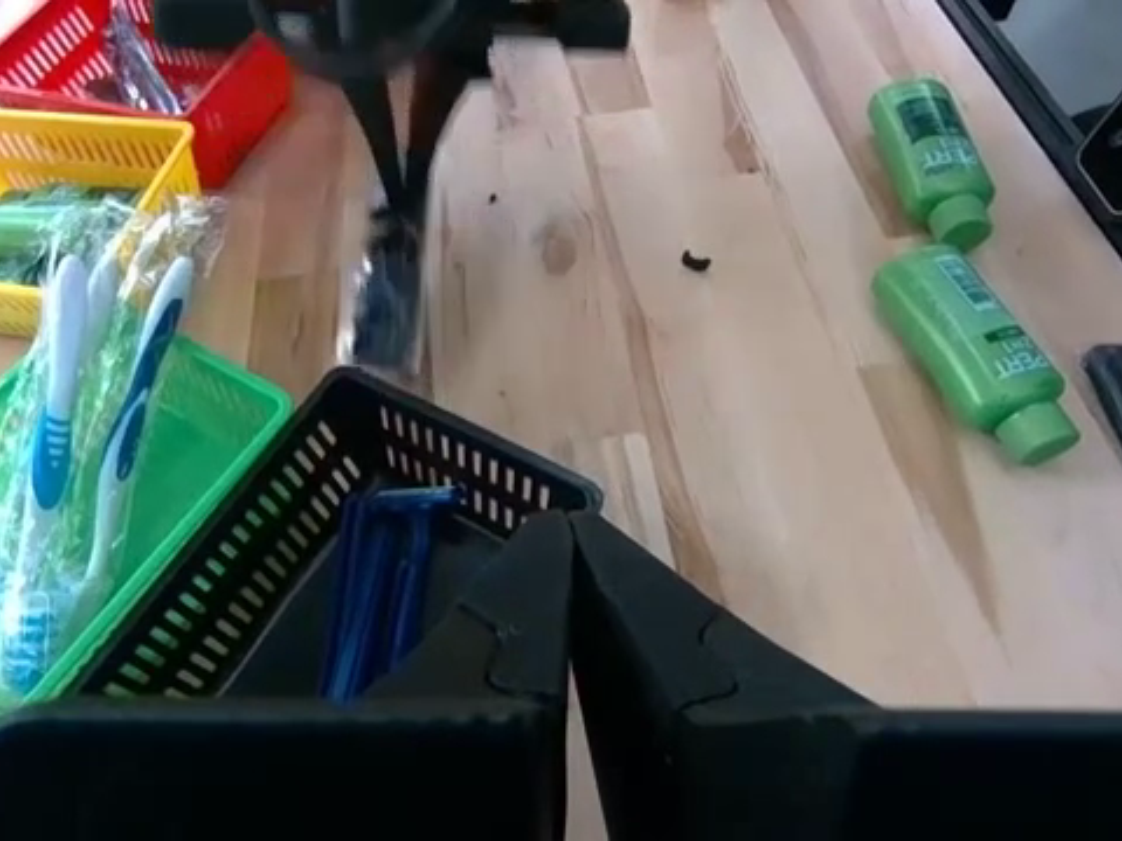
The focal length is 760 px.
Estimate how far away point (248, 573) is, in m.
0.276
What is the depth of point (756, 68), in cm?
44.5
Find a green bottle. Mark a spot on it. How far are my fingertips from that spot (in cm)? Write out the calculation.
Where the fingertips would meet: pixel (565, 560), depth ≈ 11.0 cm
Green bottle: pixel (992, 372), depth ≈ 29.3 cm
Forward = object depth - fingertip depth = 29.3 - 11.0 = 18.3 cm
Right of the fingertips ≈ 18.4 cm
Down from the fingertips ≈ -4.1 cm
Total distance = sqrt(forward^2 + right^2 + down^2) = sqrt(18.3^2 + 18.4^2 + (-4.1)^2) = 26.3 cm
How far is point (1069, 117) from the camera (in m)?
0.391
